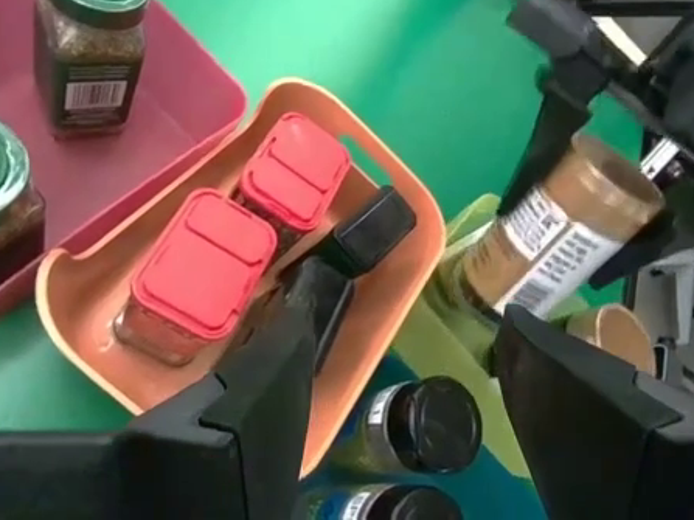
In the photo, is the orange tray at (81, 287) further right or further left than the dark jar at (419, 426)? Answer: left
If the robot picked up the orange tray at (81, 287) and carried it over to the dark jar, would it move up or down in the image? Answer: down
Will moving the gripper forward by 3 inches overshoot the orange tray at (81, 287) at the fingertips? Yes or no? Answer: no
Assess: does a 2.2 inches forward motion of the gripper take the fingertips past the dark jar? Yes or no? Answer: no
